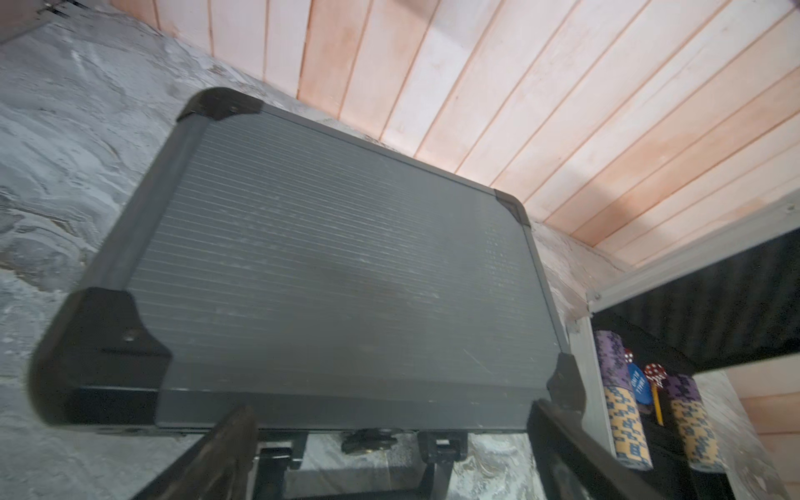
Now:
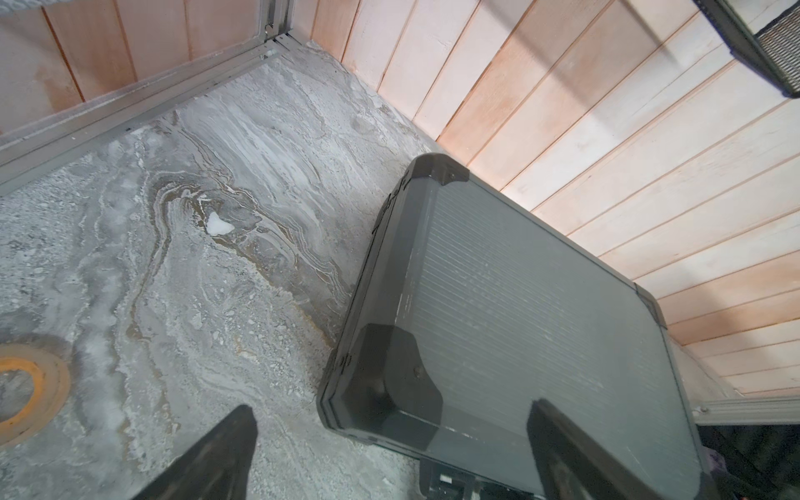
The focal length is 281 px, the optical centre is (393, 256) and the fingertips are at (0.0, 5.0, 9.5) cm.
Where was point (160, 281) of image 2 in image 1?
out of view
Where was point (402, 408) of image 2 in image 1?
[87, 382]
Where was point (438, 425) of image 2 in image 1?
[158, 389]
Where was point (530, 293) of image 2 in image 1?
[342, 218]
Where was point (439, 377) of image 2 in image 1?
[171, 334]
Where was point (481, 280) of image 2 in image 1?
[265, 215]
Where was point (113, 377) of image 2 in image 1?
out of view
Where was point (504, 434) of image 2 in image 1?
[274, 375]
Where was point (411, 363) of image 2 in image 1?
[117, 326]
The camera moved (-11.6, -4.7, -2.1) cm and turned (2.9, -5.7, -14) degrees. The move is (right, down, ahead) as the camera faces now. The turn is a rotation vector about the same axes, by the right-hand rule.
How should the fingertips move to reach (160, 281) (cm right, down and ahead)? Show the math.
Same point in image 1: out of view, so can't triangulate
Estimated depth ≈ 19.9 cm
Right of the camera ≈ -16.6 cm
Down from the camera ≈ 1.6 cm
Offset = (right, down, depth) - fingertips = (-16.6, 1.6, 19.9) - (0.0, 5.0, 9.5) = (-16.6, -3.4, 10.4) cm
Between the fingers? no
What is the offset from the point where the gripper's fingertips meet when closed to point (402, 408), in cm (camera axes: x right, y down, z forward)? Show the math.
Same point in image 1: (87, 382)
Lens distortion: small
Corrected for the turn = (87, 382) rotated by (-2.9, 5.7, 14) degrees = (118, 317)
Disparity in x = 118 - 402 = -284 px
Pixels from centre = 118 - 393 = -275 px
Depth = (focal length * move right - pixels from centre * move ahead) / disparity = (281 * (-11.6) - (-275) * (-2.1)) / (-284) = (-3259.6 - 577.5) / (-284) = -3837.1 / (-284) = 13.5 cm
Right of the camera ≈ 0.5 cm
Down from the camera ≈ 6.9 cm
Offset = (right, down, depth) - fingertips = (0.5, 6.9, 13.5) - (0.0, 5.0, 9.5) = (0.5, 1.9, 4.0) cm
Between the fingers? no
